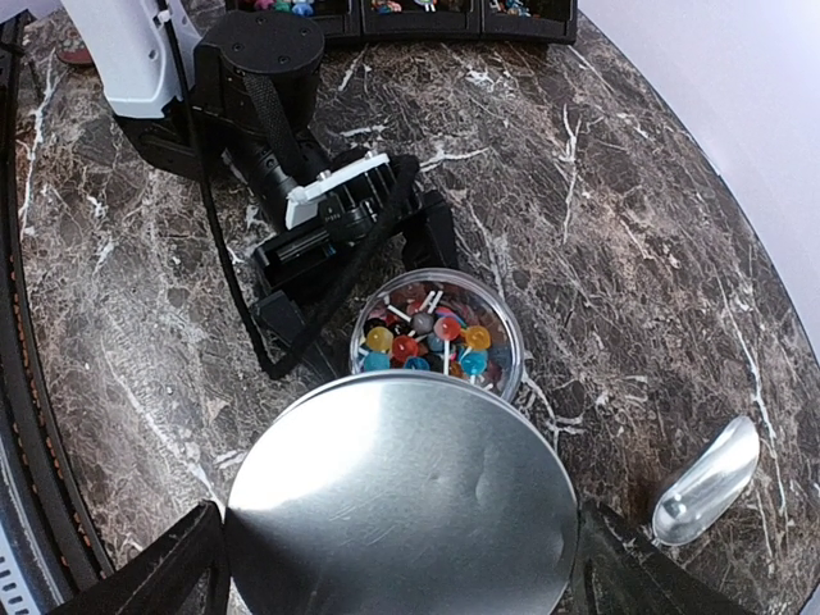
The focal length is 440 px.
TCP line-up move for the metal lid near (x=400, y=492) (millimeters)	0 right, 13 up
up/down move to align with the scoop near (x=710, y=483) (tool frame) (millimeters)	137 down
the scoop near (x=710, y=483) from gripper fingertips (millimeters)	289
